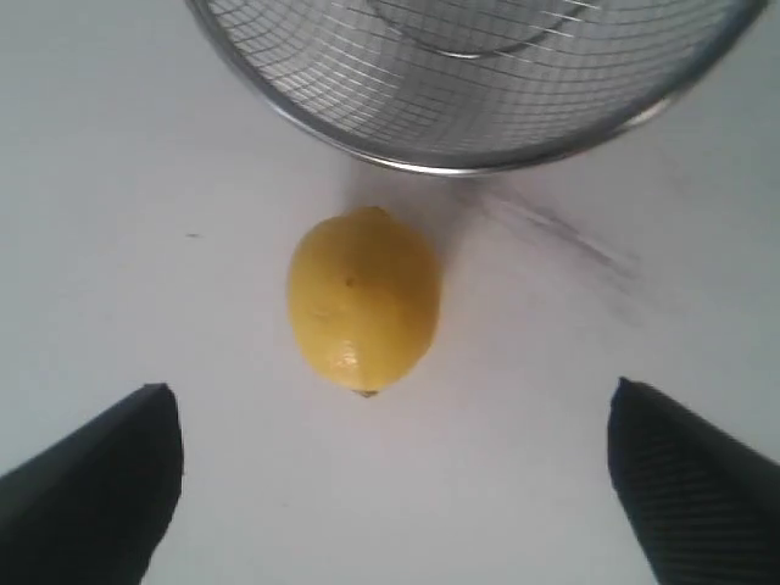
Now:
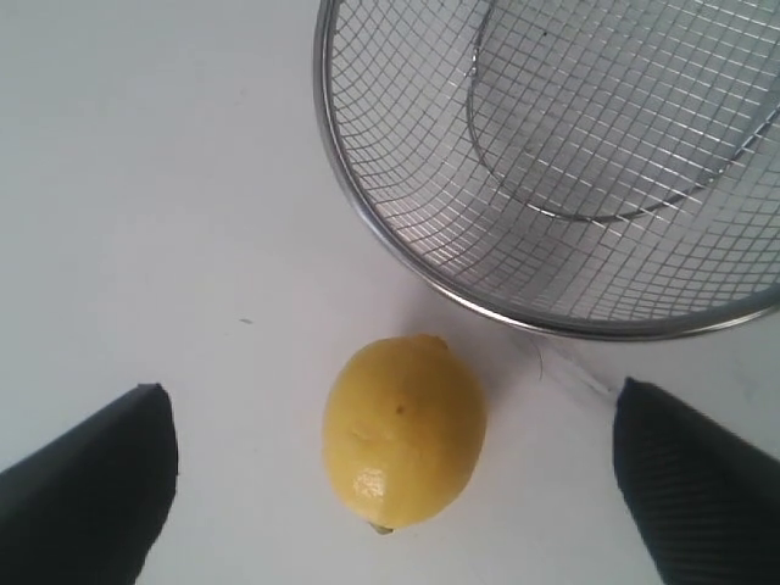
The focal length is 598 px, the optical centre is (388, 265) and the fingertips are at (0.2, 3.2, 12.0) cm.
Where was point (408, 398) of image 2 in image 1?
[353, 270]
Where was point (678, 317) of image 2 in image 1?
[594, 126]
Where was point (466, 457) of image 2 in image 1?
[426, 310]
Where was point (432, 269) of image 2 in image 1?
[344, 137]
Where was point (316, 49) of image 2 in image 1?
out of view
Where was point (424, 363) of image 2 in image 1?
[363, 235]
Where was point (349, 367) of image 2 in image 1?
[296, 255]
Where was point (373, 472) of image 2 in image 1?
[342, 343]
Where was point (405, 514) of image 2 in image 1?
[381, 375]
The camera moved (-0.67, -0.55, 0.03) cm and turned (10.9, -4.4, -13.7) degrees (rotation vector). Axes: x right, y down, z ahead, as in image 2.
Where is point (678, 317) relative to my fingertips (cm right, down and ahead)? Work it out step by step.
Same point in image 1: (594, 126)
Lens distortion: small, but the shift is too small to rely on once the turn is undone
Estimated depth ~ 17.2 cm
Right of the camera = (x - centre x) * depth / focal length = (678 - 388) * 17.2 / 598 = 8.3 cm
Down from the camera = (y - centre y) * depth / focal length = (317 - 265) * 17.2 / 598 = 1.5 cm
Offset = (right, down, depth) - fingertips = (8.3, 1.5, 17.2) - (0.2, 3.2, 12.0) = (8.1, -1.7, 5.2) cm
Would closing now pinch that exact spot? no
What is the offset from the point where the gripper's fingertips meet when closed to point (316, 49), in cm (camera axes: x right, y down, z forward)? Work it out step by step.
Same point in image 1: out of view, so can't triangulate
Estimated depth ~ 21.4 cm
Right of the camera = (x - centre x) * depth / focal length = (316 - 388) * 21.4 / 598 = -2.6 cm
Down from the camera = (y - centre y) * depth / focal length = (49 - 265) * 21.4 / 598 = -7.7 cm
Offset = (right, down, depth) - fingertips = (-2.6, -7.7, 21.4) - (0.2, 3.2, 12.0) = (-2.8, -10.9, 9.4) cm
Would closing now pinch that exact spot? no
